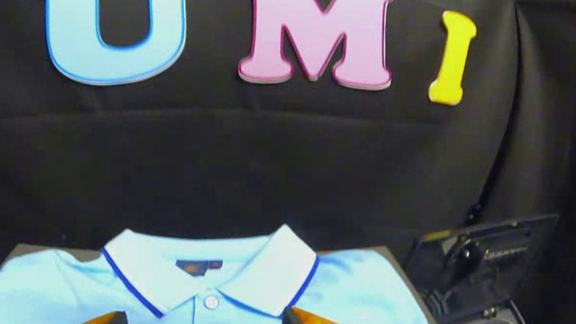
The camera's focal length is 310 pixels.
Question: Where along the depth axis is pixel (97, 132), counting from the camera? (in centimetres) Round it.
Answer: 53

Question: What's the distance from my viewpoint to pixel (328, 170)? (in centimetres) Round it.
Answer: 76

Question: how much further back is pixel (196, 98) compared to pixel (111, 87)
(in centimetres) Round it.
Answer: 8

